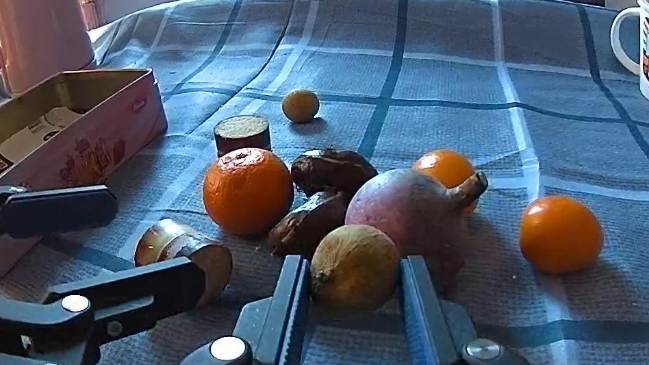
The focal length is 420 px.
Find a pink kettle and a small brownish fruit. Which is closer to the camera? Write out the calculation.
Pink kettle: at (24, 14), depth ≈ 38.4 cm
Small brownish fruit: at (354, 263), depth ≈ 11.3 cm
Compare the depths: 11.3 < 38.4
Closer to the camera: small brownish fruit
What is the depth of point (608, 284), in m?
0.160
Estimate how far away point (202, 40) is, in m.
0.476
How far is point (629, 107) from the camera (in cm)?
31.6
